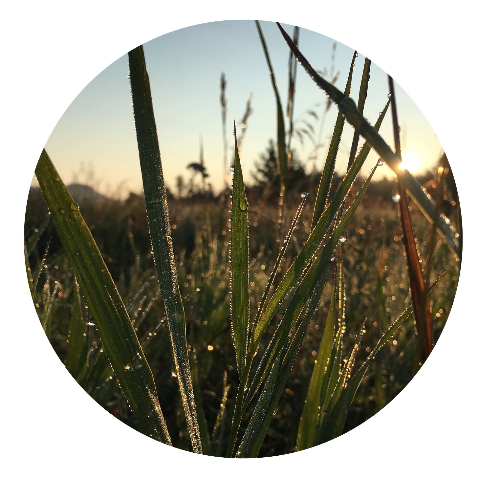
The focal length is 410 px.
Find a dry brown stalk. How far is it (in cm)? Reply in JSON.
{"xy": [412, 252], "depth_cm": 21.6}
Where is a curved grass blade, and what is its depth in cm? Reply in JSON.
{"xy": [161, 234], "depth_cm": 21.4}
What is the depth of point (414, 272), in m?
0.214
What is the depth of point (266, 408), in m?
0.234
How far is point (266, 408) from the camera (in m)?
0.234
